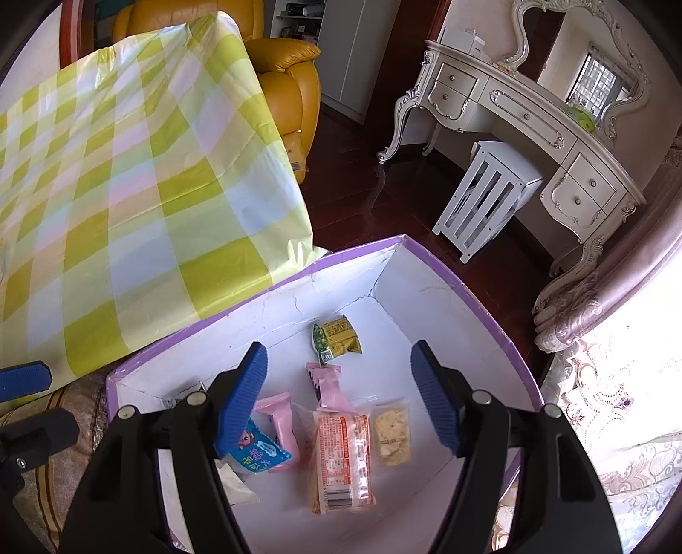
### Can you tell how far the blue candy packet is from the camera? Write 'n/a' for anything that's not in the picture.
7.2 inches.

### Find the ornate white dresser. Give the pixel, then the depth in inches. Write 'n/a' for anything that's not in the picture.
(532, 124), 27.2 inches

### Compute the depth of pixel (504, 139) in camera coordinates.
40.6 inches.

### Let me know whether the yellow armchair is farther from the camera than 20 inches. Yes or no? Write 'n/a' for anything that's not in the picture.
Yes.

